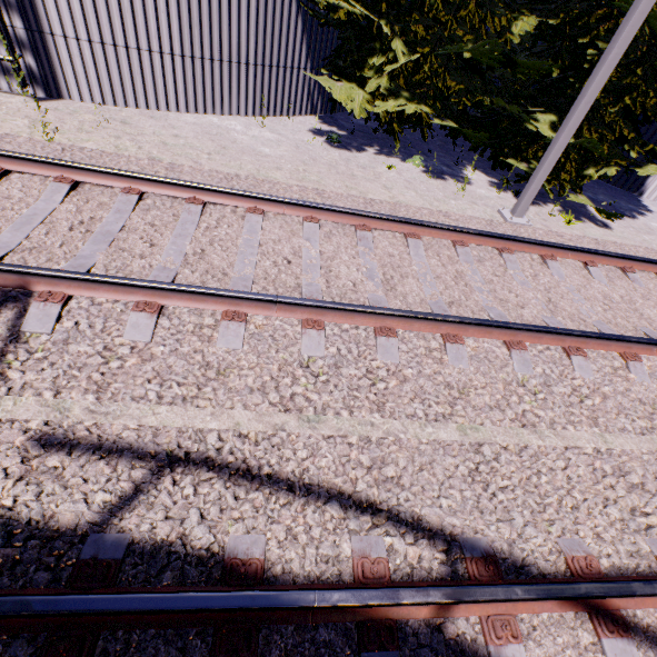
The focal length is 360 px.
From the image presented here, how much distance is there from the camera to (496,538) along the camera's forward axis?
2.47 m

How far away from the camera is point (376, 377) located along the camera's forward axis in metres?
3.42

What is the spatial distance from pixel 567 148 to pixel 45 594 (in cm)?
1034

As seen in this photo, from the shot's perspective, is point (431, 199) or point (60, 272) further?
point (431, 199)

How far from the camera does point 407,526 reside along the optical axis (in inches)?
96.0

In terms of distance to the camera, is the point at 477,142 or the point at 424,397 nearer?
the point at 424,397

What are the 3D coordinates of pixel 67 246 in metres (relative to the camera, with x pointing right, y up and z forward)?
(-2.74, 0.86, 3.82)

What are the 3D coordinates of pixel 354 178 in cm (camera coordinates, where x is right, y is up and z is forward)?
(50, 290, 694)

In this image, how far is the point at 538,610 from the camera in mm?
2164

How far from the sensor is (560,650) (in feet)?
6.82

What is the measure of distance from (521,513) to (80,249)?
4.80m

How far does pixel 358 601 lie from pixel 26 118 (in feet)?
27.0

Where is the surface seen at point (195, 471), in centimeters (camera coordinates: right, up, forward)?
(-93, -101, 250)

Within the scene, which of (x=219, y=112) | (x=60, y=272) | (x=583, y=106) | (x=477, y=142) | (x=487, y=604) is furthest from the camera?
(x=219, y=112)

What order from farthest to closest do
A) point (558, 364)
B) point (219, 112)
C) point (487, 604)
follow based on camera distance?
point (219, 112) → point (558, 364) → point (487, 604)

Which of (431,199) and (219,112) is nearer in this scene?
(431,199)

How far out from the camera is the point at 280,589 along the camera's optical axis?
74.6 inches

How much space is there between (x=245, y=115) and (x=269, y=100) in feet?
2.22

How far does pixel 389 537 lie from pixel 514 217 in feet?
21.8

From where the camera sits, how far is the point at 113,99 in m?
7.06

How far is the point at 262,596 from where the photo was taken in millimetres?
1846

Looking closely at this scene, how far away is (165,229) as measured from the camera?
14.3 feet

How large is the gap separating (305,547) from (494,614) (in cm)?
121
